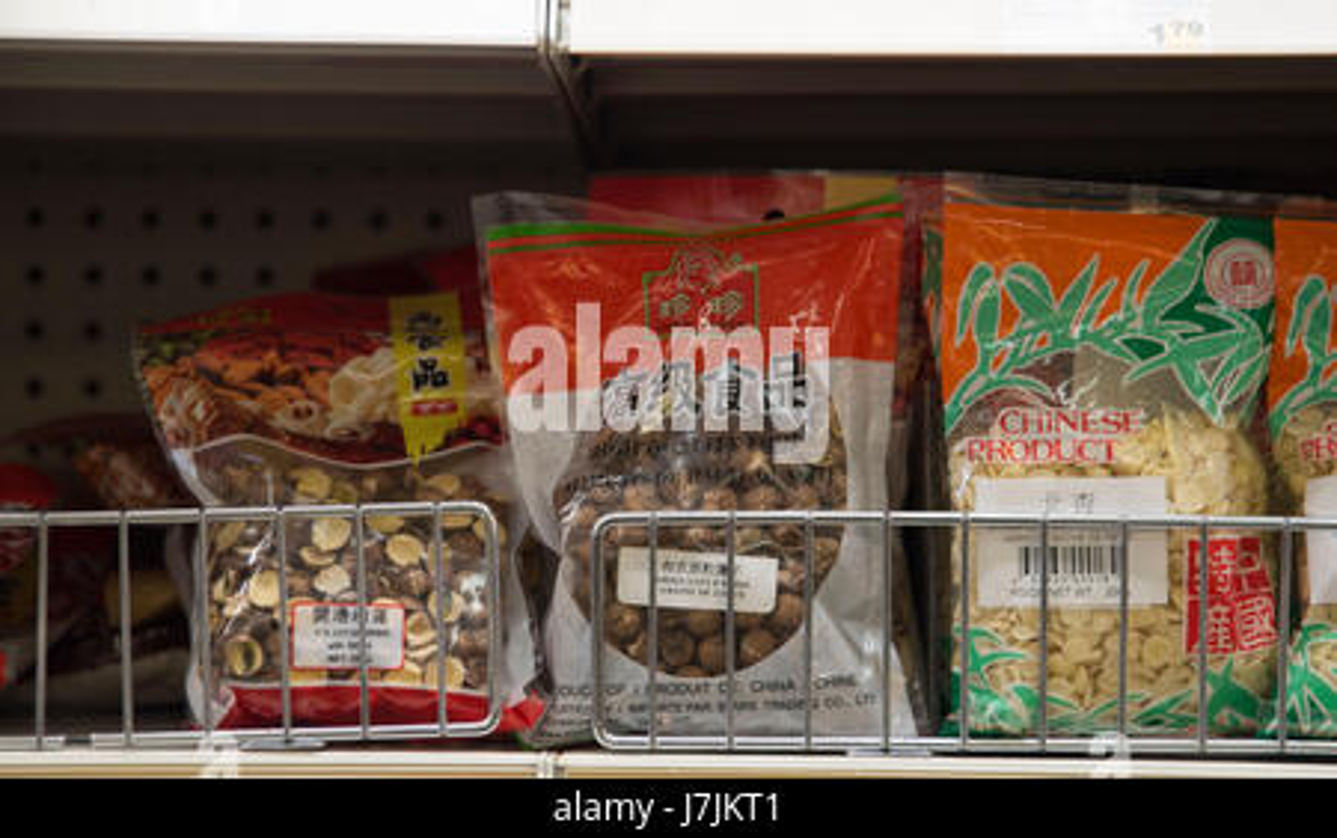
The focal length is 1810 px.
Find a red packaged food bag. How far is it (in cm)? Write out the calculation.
Location: (346, 450)
Endpoints: (277, 295), (417, 723)
Span in pixels = √((417 - 277)² + (723 - 295)²) = 450 px
Actual span ≈ 18.9 cm
Depth = focal length × actual span / span in pixels = 1810 × 18.9 / 450 = 76.0 cm
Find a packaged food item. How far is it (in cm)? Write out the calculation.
Location: (1103, 432)
Endpoints: (1091, 188), (1133, 729)
Span in pixels = √((1133 - 1091)² + (729 - 188)²) = 543 px
Actual span ≈ 21.5 cm
Depth = focal length × actual span / span in pixels = 1810 × 21.5 / 543 = 71.7 cm
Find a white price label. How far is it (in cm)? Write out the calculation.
Location: (1071, 545)
Endpoints: (976, 545), (1166, 545)
Span in pixels = 1166 - 976 = 190 px
Actual span ≈ 7.4 cm
Depth = focal length × actual span / span in pixels = 1810 × 7.4 / 190 = 70.5 cm
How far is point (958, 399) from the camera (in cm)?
72.0
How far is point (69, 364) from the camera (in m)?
0.89
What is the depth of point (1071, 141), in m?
0.85
